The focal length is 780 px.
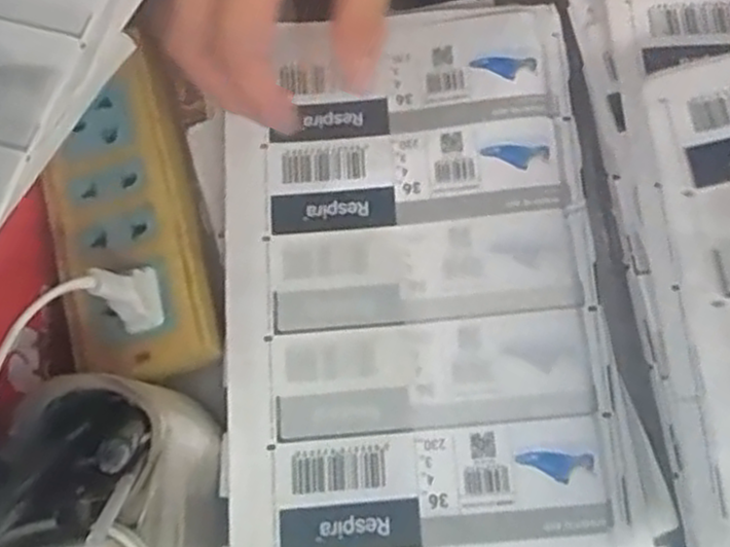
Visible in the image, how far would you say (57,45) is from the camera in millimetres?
273

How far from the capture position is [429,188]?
34.0 centimetres

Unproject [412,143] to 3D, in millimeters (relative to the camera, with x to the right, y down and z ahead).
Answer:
(22, -58, 346)

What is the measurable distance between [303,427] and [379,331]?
0.049 m

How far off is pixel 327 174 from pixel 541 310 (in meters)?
0.111

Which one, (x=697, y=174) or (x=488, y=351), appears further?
(x=488, y=351)

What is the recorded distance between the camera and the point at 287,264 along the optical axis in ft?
1.109

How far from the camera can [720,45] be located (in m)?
0.321

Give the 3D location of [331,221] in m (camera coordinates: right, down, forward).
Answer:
(-0.014, -0.023, 0.343)

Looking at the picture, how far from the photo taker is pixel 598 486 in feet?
0.987

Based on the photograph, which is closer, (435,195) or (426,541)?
(426,541)

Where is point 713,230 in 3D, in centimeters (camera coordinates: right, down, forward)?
(11.4, -1.4, 24.6)

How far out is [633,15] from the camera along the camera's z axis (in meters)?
0.330

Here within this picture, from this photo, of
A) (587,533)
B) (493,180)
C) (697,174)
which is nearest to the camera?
(697,174)

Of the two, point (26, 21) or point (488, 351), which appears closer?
point (26, 21)

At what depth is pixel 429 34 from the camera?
1.176ft

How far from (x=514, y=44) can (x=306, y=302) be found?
5.88 inches

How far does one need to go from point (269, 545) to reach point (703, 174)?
8.33 inches

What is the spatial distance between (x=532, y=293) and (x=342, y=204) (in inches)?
3.57

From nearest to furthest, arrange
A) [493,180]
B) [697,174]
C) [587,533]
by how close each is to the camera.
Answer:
[697,174] < [587,533] < [493,180]

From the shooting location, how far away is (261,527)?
31.3 cm

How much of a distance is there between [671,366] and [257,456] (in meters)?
0.167

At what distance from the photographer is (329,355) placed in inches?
12.92
